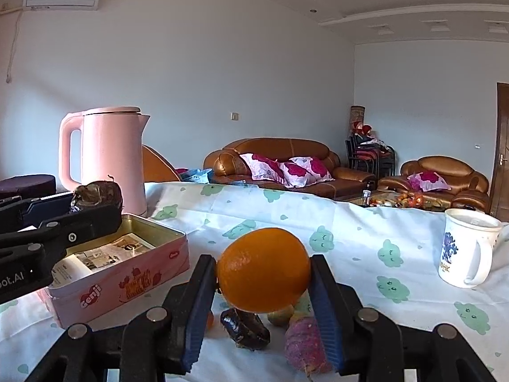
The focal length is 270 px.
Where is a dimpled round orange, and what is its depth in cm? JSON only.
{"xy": [265, 269], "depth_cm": 10.1}
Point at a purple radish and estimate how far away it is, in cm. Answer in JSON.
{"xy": [304, 351], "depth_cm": 17.2}
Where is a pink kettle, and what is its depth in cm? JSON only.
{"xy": [111, 132], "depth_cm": 44.2}
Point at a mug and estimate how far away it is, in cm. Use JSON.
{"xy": [470, 231], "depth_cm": 27.7}
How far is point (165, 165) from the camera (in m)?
1.472
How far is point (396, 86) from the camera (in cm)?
389.6
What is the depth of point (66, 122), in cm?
44.0
